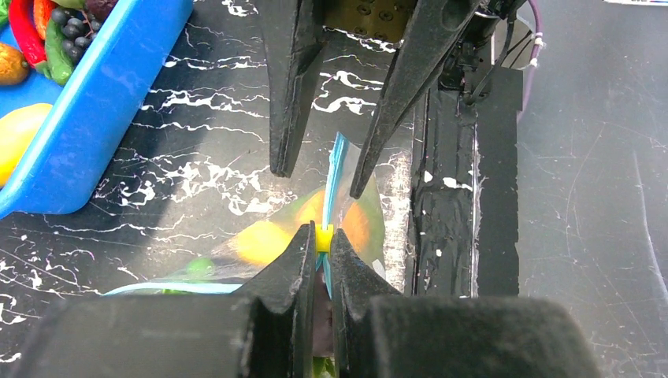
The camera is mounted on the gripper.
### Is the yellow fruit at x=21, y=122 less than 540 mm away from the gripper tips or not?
yes

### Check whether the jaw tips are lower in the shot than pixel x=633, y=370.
no

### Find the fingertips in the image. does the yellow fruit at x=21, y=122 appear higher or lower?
higher

